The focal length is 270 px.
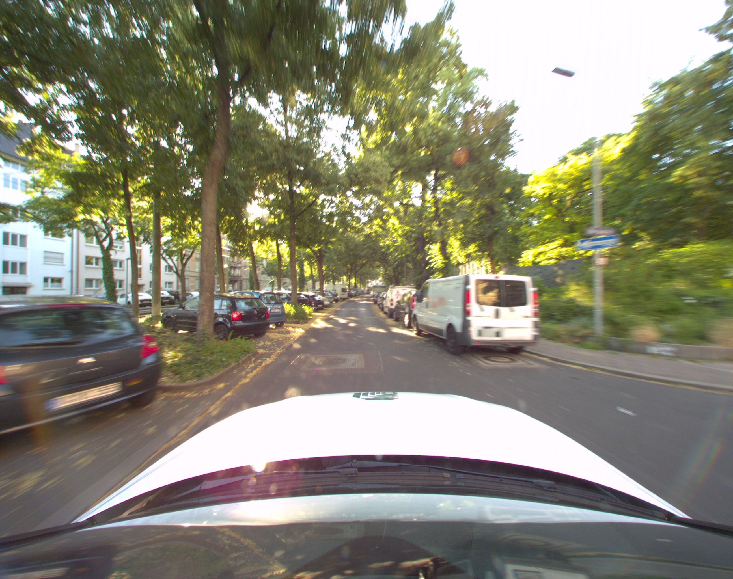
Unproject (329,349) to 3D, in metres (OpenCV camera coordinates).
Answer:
(-1.18, 1.69, 7.59)

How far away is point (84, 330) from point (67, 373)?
1442mm

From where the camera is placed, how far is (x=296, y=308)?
585 inches

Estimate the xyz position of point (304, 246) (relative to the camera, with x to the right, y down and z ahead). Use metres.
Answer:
(-5.99, -3.63, 24.57)

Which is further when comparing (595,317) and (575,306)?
(575,306)

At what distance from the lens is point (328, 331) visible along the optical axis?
11.1m

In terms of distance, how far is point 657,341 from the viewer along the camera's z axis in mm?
6227

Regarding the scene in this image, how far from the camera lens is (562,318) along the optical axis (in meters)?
9.02

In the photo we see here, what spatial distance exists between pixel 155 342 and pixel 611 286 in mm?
11945

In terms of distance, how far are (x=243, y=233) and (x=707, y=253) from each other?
2055cm

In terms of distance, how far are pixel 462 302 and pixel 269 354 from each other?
507cm

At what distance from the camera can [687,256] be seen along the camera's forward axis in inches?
403

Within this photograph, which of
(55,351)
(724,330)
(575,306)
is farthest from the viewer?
(575,306)

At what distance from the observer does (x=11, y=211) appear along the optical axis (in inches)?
251

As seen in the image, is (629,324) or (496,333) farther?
(629,324)

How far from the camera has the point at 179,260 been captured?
32316mm

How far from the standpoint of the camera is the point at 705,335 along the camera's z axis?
20.0 feet

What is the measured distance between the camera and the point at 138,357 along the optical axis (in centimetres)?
345

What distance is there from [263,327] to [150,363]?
214 inches

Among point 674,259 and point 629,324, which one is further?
point 674,259

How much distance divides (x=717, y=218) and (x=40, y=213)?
42.4 meters

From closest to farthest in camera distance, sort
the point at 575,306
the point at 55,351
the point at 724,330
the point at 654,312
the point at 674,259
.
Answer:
the point at 55,351 < the point at 724,330 < the point at 654,312 < the point at 575,306 < the point at 674,259

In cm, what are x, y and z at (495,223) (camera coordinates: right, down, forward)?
(613, -314, 1355)
